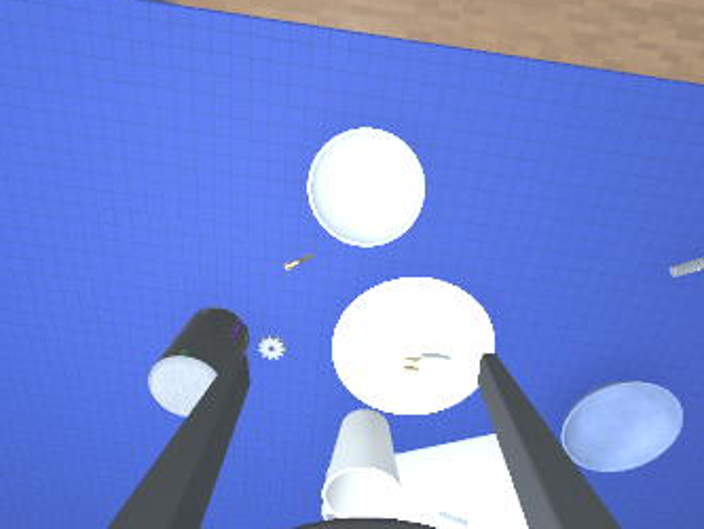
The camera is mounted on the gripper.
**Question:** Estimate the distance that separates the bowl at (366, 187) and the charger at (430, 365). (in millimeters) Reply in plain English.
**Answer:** A string stretched from the bowl at (366, 187) to the charger at (430, 365) would measure 215 mm.

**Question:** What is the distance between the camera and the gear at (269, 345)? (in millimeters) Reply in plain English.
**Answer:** The gear at (269, 345) lies at roughly 541 mm from the camera.

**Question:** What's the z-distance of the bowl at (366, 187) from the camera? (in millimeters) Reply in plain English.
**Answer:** Seen from the camera, the bowl at (366, 187) lies at a depth of 469 mm.

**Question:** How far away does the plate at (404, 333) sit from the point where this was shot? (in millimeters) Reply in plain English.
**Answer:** The camera is separated from the plate at (404, 333) by 529 mm.

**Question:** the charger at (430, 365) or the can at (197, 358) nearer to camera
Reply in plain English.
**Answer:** Comparing the charger at (430, 365) with the can at (197, 358), the nearer to the camera is the can.

